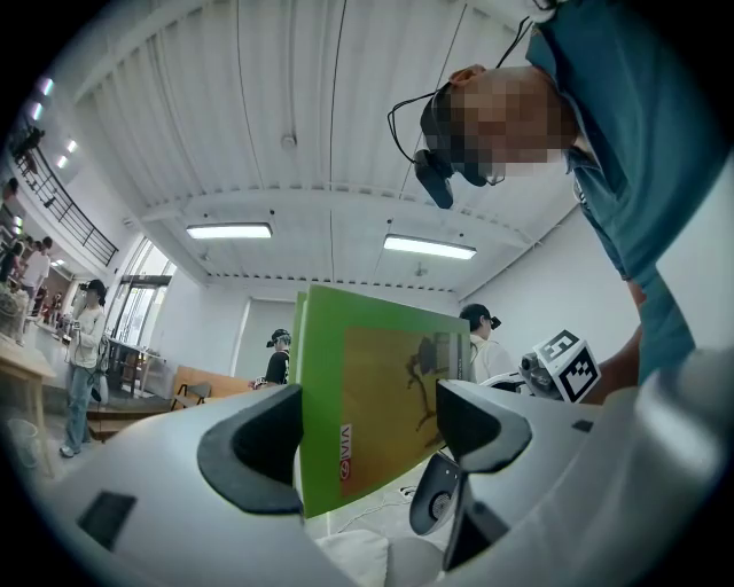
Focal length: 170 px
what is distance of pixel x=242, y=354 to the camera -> ~254.6 cm
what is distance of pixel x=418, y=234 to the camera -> ~205.1 cm
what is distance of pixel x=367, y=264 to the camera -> ~265.0 cm
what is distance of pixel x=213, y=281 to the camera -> ~277.5 cm
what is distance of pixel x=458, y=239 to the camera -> ~206.6 cm
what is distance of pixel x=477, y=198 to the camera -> ~153.7 cm
